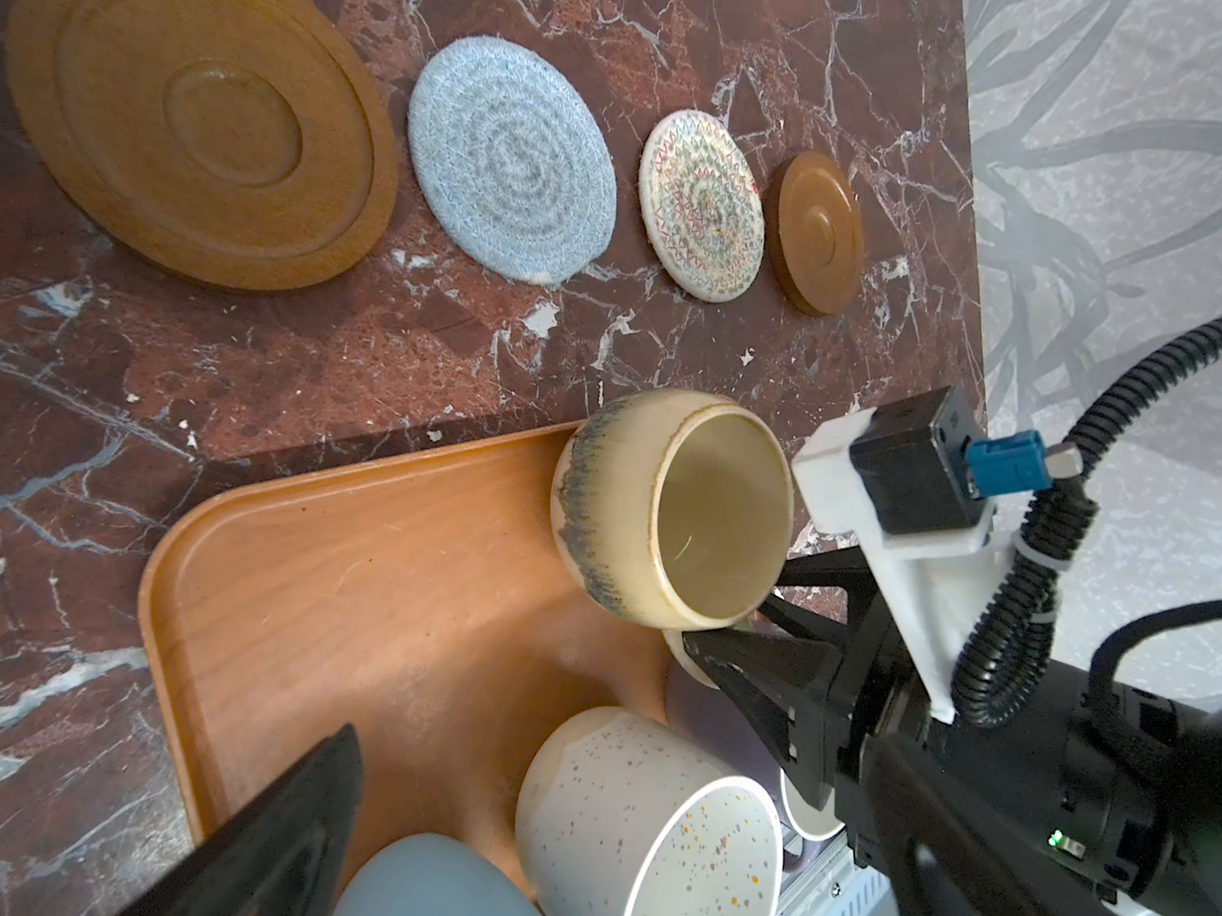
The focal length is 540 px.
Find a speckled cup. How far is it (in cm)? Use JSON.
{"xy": [620, 818], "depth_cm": 20.1}
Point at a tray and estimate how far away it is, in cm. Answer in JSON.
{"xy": [349, 580], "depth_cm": 21.6}
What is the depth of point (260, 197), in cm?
19.4
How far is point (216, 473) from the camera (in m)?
0.193
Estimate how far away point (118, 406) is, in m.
0.177
